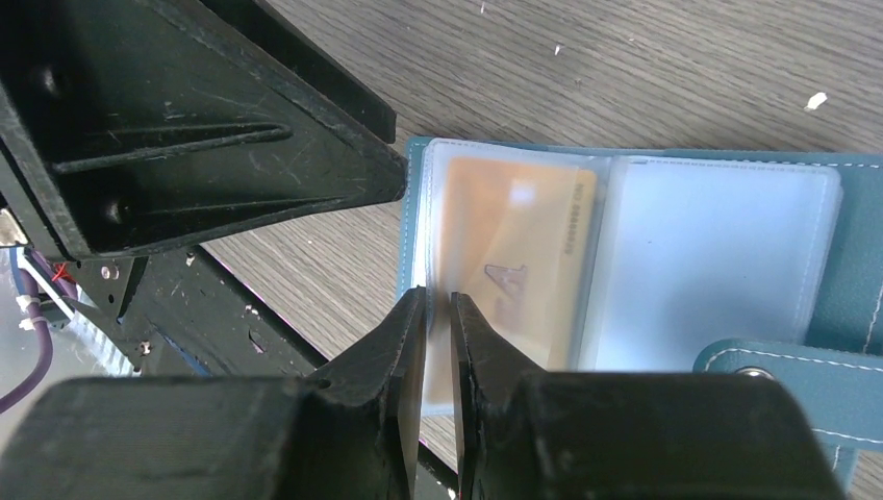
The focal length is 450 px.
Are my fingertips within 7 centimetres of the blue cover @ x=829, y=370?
nope
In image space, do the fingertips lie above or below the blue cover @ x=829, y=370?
above
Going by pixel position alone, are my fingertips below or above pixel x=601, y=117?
below
